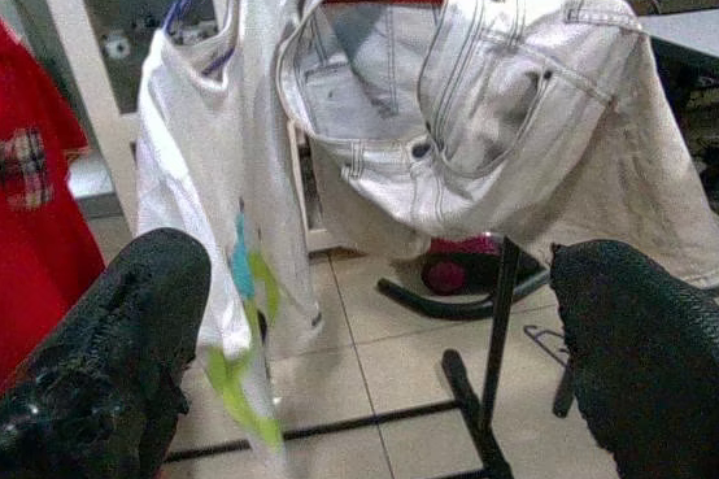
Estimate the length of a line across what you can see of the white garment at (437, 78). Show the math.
Real size ≈ 38.3 cm
Edges: (279, 60), (669, 106)
Apparent size = √((669 − 279)² + (106 − 60)²) = 393 px
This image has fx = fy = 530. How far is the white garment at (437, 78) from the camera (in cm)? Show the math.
Depth = focal length × real size ÷ apparent size = 530 × 38.3 ÷ 393 = 51.7 cm
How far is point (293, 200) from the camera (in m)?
0.696
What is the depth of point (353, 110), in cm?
61.6
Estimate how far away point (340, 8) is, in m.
0.574
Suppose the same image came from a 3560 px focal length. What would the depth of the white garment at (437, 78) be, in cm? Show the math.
Depth = focal length × real size ÷ apparent size = 3560 × 38.3 ÷ 393 = 346.9 cm
